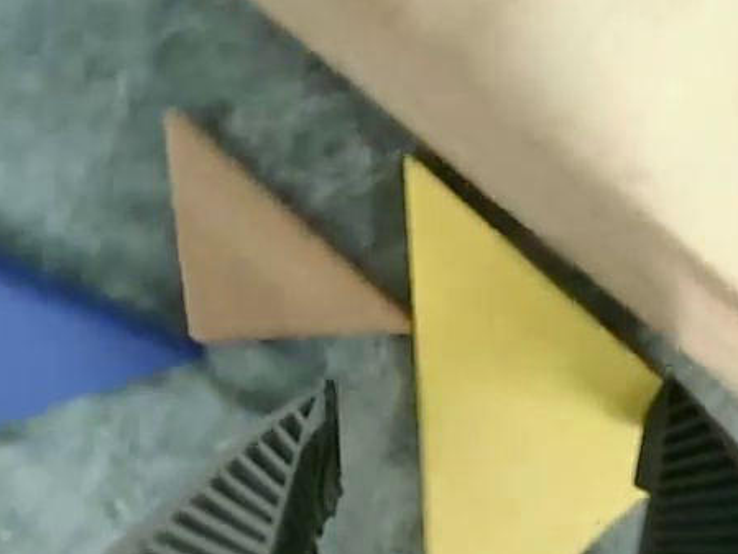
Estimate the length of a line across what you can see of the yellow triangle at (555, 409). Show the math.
Physical size ~ 3.8 cm
Endpoints: (420, 417), (648, 404)
Size in the image = sqrt((648 - 420)**2 + (417 - 404)**2) = 228 px
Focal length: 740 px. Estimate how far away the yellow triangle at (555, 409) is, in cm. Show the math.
Depth = focal length * physical size / size in the image = 740 * 3.8 / 228 = 12.3 cm
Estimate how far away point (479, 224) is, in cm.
11.0
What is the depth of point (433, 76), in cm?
10.5
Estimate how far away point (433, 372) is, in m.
0.119
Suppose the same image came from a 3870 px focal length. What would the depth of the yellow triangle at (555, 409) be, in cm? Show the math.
Depth = focal length * physical size / size in the image = 3870 * 3.8 / 228 = 64.5 cm
